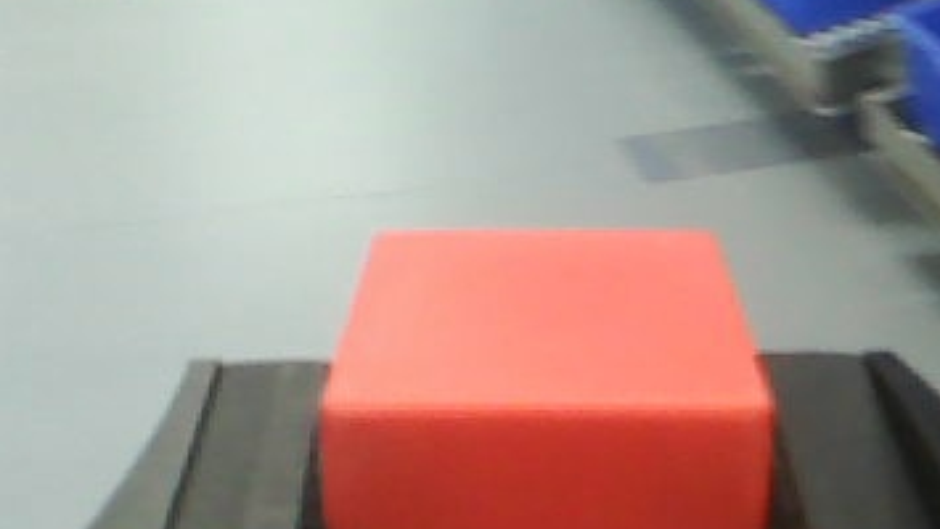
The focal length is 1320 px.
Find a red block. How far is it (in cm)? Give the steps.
Pixel: (549, 400)
Edge pixels: (324, 501), (766, 501)
Size in the image = 766 - 324 = 442 px
True size ≈ 3.3 cm
Depth = focal length * true size / size in the image = 1320 * 3.3 / 442 = 9.9 cm
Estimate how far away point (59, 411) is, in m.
1.509
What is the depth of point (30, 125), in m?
2.030
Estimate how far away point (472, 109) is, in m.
2.057
